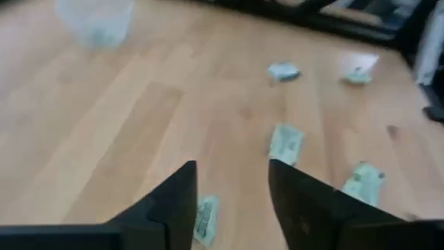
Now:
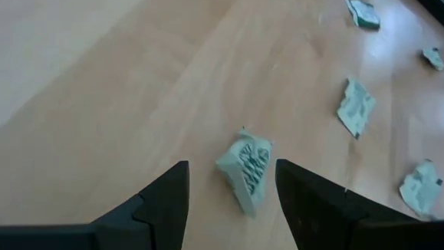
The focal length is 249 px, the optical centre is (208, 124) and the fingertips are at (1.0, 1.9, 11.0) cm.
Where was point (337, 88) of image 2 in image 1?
[267, 136]
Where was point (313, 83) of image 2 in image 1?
[245, 141]
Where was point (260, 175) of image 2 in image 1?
[207, 220]
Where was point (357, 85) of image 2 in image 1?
[282, 128]
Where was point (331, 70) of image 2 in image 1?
[261, 125]
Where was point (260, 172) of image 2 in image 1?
[207, 218]
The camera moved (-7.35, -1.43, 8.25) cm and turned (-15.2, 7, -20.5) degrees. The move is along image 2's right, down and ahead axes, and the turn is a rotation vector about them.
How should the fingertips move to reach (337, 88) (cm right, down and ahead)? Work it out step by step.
Same point in image 1: (267, 136)
Lens distortion: small
With the camera's turn undone = (267, 136) rotated by (15.2, -7, 20.5) degrees = (241, 86)
Shift in x = 241 − 337 = -96 px
Pixels from centre = 241 − 208 = 33 px
Depth = (focal length × move right − pixels from centre × move ahead) ÷ shift = (249 × (-7.35) − 33 × 8.25) ÷ (-96) = (-1830.15 − 272.25) ÷ (-96) = -2102.4 ÷ (-96) = 21.9 cm
Right of the camera = (x − centre x) × depth ÷ focal length = (337 − 208) × 21.9 ÷ 249 = 11.3 cm
Down from the camera = (y − centre y) × depth ÷ focal length = (88 − 124) × 21.9 ÷ 249 = -3.2 cm
Offset = (right, down, depth) − fingertips = (11.3, -3.2, 21.9) − (1.0, 1.9, 11.0) = (10.3, -5.1, 10.9) cm
Between the fingers? no
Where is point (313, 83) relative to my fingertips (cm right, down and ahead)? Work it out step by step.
Same point in image 1: (245, 141)
Lens distortion: small
With the camera's turn undone = (245, 141) rotated by (15.2, -7, 20.5) degrees = (219, 82)
Shift in x = 219 − 313 = -94 px
Pixels from centre = 219 − 208 = 11 px
Depth = (focal length × move right − pixels from centre × move ahead) ÷ shift = (249 × (-7.35) − 11 × 8.25) ÷ (-94) = (-1830.15 − 90.75) ÷ (-94) = -1920.9 ÷ (-94) = 20.4 cm
Right of the camera = (x − centre x) × depth ÷ focal length = (313 − 208) × 20.4 ÷ 249 = 8.6 cm
Down from the camera = (y − centre y) × depth ÷ focal length = (83 − 124) × 20.4 ÷ 249 = -3.4 cm
Offset = (right, down, depth) − fingertips = (8.6, -3.4, 20.4) − (1.0, 1.9, 11.0) = (7.6, -5.3, 9.4) cm
Between the fingers? no
